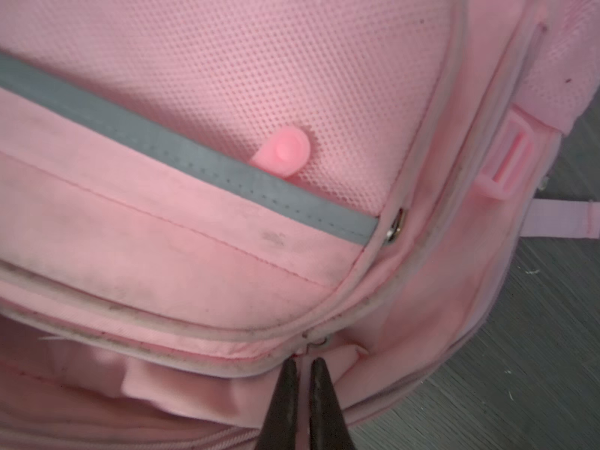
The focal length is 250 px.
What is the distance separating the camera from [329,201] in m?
0.075

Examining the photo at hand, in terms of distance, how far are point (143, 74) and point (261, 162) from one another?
1.50 inches

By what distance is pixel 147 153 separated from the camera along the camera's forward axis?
0.236 ft

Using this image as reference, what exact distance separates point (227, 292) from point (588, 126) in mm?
279

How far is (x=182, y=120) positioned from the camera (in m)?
0.071

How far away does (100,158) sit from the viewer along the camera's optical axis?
7.4cm

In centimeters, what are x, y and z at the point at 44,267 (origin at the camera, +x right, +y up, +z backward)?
(-8.2, -1.3, -8.4)

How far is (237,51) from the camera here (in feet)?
0.217

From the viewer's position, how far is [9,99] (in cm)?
7.0

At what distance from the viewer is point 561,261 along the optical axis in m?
0.183

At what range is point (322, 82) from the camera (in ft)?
0.217

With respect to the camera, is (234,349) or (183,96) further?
(234,349)

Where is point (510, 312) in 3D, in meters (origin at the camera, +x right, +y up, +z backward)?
(0.155, -0.060, -0.179)

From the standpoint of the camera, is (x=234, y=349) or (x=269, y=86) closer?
(x=269, y=86)

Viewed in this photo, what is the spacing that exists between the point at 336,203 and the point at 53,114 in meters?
0.081

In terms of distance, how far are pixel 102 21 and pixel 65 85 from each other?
1.9 centimetres

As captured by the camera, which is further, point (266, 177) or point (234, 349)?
point (234, 349)

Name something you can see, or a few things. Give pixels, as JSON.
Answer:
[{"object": "zip slider", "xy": [318, 342]}]
